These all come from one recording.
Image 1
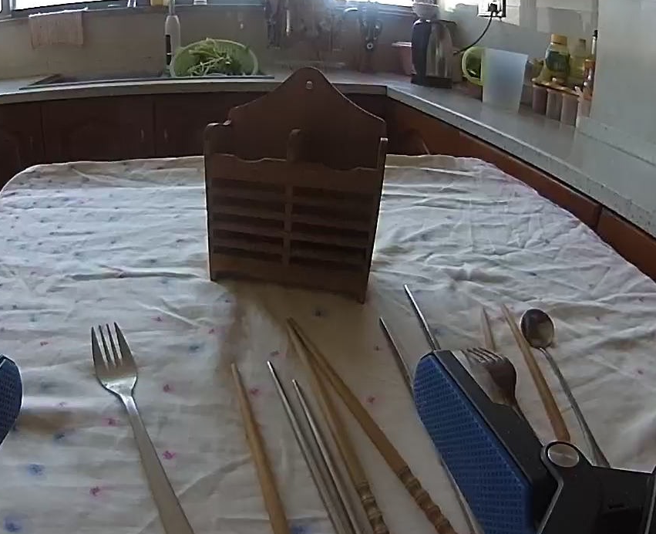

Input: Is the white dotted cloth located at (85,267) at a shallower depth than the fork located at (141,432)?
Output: no
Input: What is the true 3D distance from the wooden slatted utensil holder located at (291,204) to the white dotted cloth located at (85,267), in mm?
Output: 210
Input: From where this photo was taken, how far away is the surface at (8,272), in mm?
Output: 387
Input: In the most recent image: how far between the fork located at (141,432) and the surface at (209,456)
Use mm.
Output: 44
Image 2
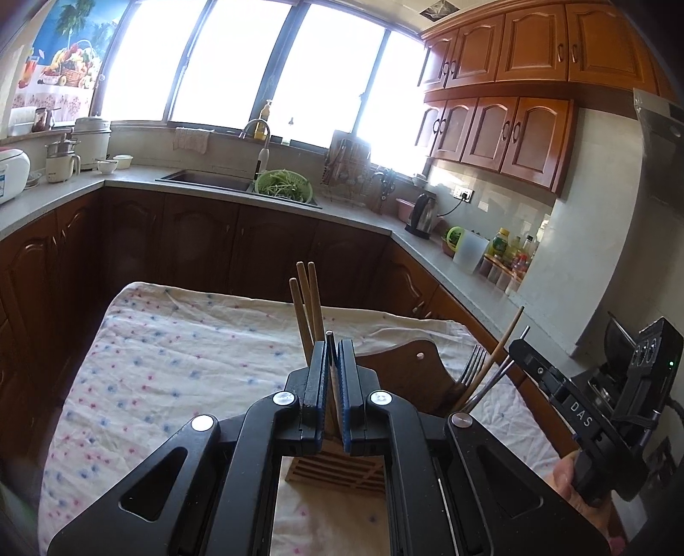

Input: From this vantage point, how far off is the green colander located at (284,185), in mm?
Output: 1326
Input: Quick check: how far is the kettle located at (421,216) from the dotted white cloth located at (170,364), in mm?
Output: 1325
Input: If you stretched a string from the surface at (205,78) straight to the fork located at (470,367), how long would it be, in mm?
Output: 2083
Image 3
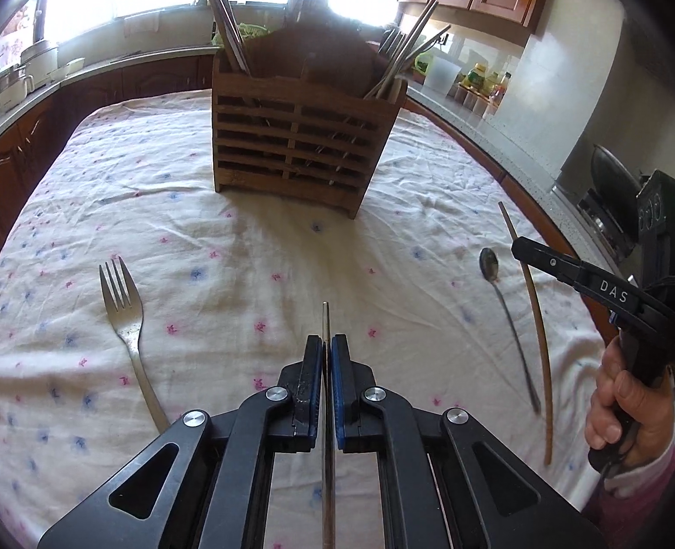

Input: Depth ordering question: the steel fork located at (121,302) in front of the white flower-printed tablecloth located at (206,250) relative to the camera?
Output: yes
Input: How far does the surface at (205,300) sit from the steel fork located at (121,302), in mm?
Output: 65
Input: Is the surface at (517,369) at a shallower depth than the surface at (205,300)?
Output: no
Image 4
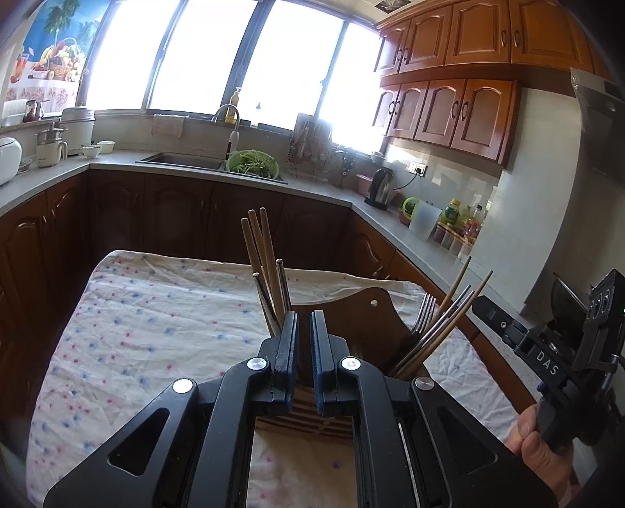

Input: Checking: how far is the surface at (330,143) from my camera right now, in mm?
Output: 1464
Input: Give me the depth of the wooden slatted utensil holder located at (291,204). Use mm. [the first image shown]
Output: 389
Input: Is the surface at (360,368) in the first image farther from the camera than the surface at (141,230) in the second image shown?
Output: no
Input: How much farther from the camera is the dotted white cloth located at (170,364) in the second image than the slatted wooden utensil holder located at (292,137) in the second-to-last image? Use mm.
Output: 113
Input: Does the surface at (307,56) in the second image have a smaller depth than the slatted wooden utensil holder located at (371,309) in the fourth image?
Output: no
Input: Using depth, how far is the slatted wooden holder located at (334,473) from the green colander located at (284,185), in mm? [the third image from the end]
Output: 1339
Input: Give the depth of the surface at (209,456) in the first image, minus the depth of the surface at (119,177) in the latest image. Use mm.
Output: -646
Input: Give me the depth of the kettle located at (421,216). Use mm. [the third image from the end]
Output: 1323
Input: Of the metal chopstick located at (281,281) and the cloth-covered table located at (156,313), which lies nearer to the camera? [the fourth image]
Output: metal chopstick
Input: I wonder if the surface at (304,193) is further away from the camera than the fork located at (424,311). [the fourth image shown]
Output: yes
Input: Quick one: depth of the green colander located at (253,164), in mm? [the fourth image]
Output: 1311
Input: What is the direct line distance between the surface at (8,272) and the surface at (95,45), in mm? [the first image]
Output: 1613
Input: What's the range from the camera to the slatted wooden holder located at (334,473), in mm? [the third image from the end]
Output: 201
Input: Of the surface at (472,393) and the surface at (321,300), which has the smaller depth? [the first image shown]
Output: surface at (472,393)
